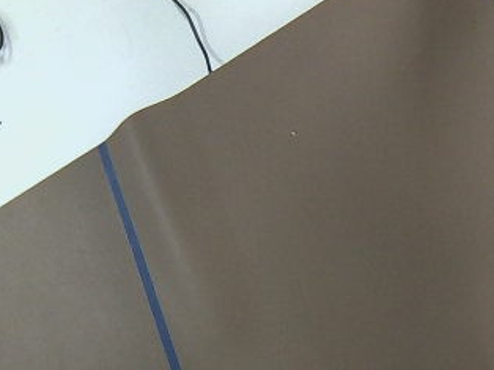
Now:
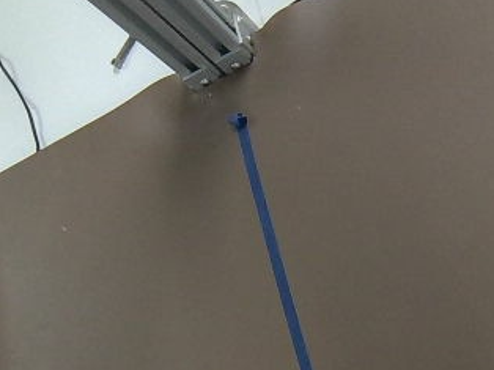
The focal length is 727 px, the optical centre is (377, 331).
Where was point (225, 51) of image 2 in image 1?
out of view
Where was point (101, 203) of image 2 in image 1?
[337, 101]
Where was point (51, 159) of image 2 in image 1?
[264, 58]
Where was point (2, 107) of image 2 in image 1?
[153, 13]
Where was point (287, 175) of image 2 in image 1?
out of view
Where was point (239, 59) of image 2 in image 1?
out of view
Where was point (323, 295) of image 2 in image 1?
out of view
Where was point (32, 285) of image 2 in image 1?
[264, 200]
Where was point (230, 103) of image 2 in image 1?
out of view
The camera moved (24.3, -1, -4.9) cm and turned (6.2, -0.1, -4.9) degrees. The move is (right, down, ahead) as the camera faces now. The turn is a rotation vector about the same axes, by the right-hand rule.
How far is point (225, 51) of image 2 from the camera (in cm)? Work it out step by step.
In image 1: out of view, so can't triangulate
Depth ~ 63.3 cm
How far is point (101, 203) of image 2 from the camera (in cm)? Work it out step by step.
In image 1: (337, 101)
Lens distortion: small
Without the rotation = (337, 101) rotated by (-6.2, 0.1, 4.9) degrees = (355, 182)
Disparity in x = 355 - 101 = 254 px
Pixels from centre = 355 - 377 = -22 px
Depth = (focal length * move right - pixels from centre * move ahead) / disparity = (727 * 24.3 - (-22) * (-4.9)) / 254 = (17666.1 - 107.8) / 254 = 17558.3 / 254 = 69.1 cm
